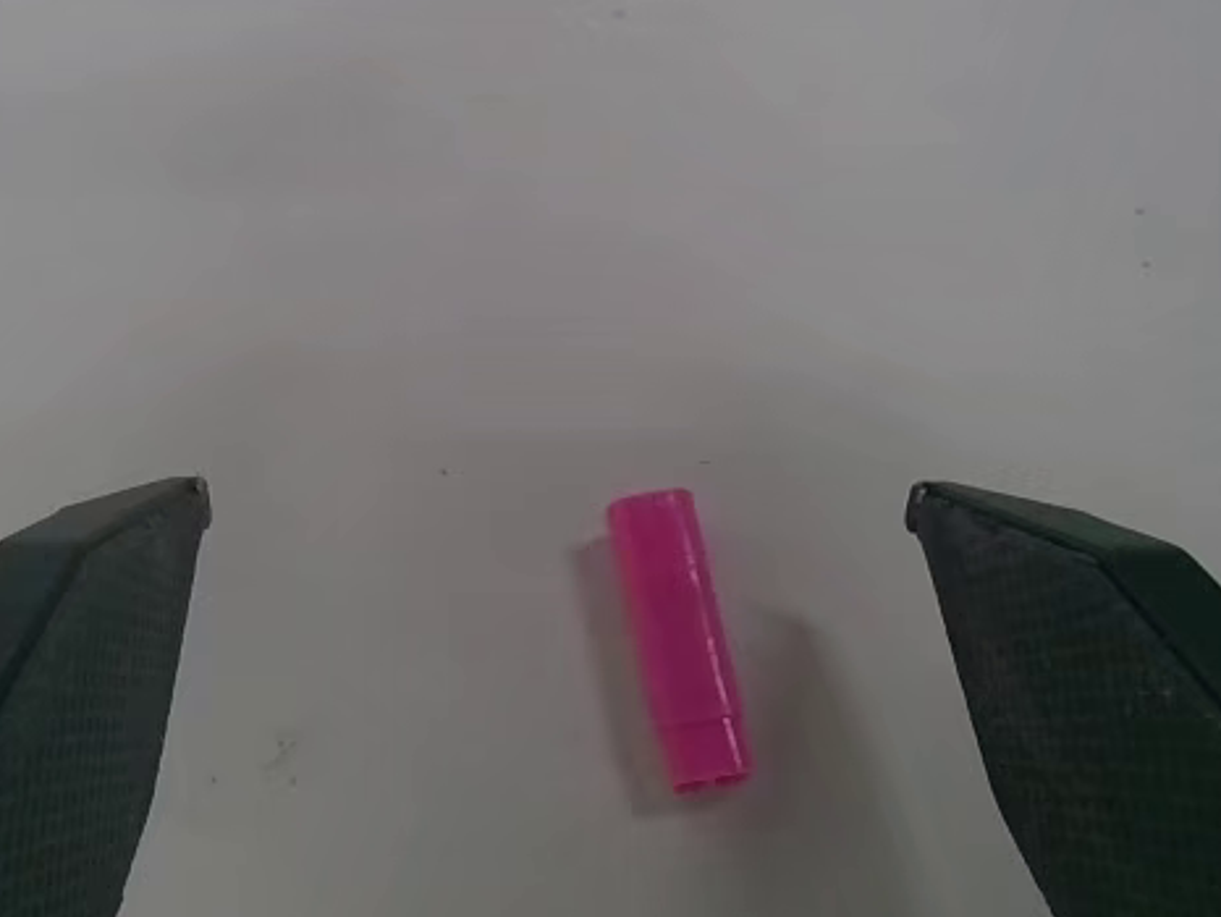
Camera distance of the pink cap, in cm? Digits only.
11.0
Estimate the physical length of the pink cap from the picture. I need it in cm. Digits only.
3.2
